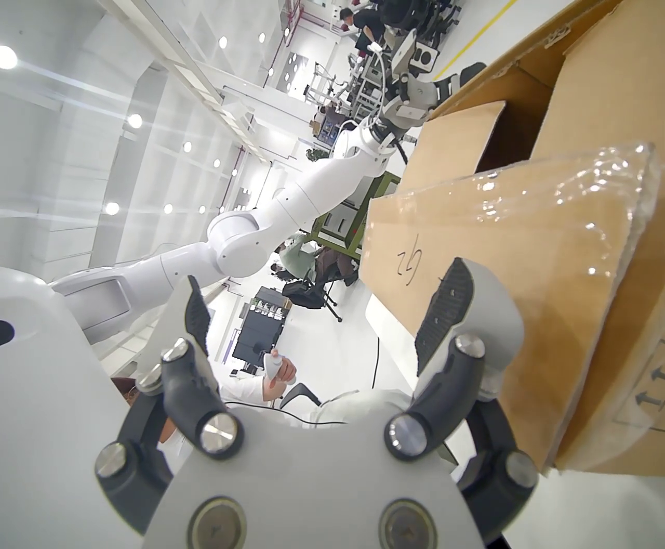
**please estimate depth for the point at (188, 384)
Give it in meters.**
It's roughly 0.066 m from the lens.

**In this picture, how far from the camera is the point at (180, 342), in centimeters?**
Around 7.8 cm.

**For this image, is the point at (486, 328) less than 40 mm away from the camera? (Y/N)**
N.

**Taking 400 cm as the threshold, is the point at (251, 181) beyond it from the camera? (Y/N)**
Y.

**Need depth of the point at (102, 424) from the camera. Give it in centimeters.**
23.7 cm, roughly.

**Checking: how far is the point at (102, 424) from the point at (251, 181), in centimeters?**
I get 710.1 cm.

